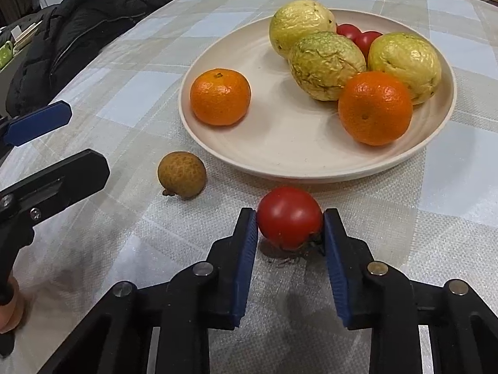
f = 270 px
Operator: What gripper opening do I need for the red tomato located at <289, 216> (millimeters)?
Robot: A gripper closing on the red tomato located at <289, 216> needs an opening of about 29 mm.
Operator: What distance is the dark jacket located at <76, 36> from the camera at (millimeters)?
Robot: In camera coordinates, the dark jacket located at <76, 36> has a depth of 533 mm.
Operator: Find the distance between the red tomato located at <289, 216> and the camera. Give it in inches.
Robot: Looking through the camera, the red tomato located at <289, 216> is about 4.6 in away.
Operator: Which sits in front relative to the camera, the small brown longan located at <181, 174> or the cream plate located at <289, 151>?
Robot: From the camera's viewpoint, the closer of the small brown longan located at <181, 174> and the cream plate located at <289, 151> is the small brown longan.
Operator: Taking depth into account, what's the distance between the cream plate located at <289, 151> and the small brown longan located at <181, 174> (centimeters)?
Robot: A straight line from the cream plate located at <289, 151> to the small brown longan located at <181, 174> would be 6.9 cm long.
